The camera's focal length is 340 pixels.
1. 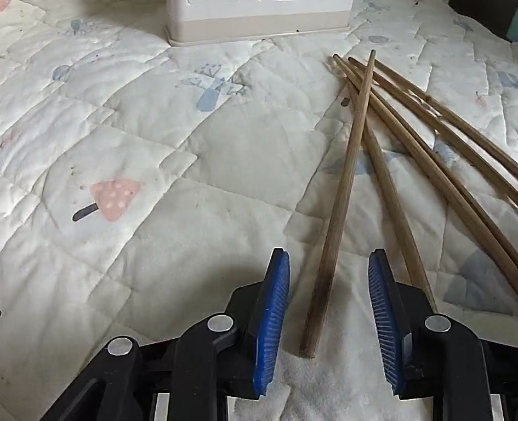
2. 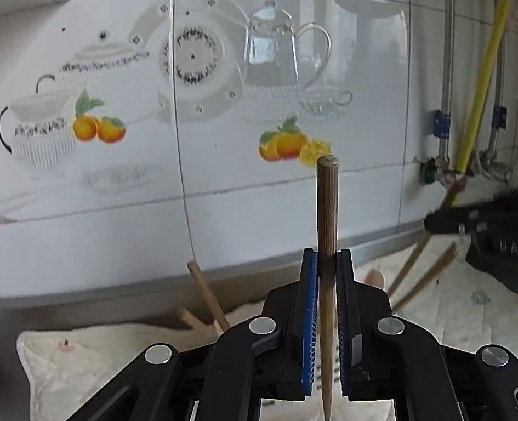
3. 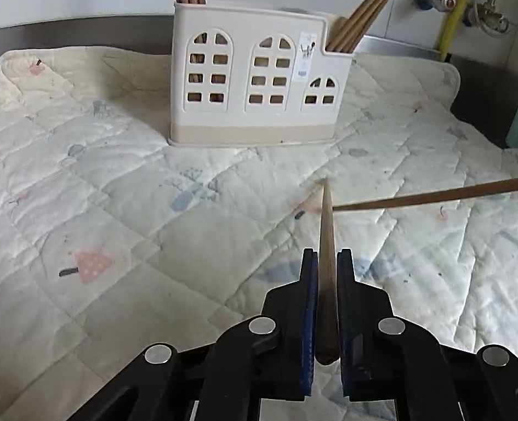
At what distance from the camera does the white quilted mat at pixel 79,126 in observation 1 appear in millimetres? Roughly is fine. Depth: 192 mm.
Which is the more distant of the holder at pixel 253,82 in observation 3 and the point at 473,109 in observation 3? The point at 473,109 in observation 3 is the farther one.
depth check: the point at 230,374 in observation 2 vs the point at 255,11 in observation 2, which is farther The point at 255,11 in observation 2 is farther.
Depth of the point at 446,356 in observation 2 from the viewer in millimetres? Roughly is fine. The camera is 69 mm from the point at 446,356 in observation 2.
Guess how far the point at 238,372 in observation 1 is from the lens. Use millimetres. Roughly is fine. Its depth is about 72 mm.
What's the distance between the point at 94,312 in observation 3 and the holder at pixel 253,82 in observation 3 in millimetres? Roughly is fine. Around 247 mm.
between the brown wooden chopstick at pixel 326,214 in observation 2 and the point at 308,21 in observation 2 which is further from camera The point at 308,21 in observation 2 lies farther out.
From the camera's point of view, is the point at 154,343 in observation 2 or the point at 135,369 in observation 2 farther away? The point at 154,343 in observation 2, it's more distant.
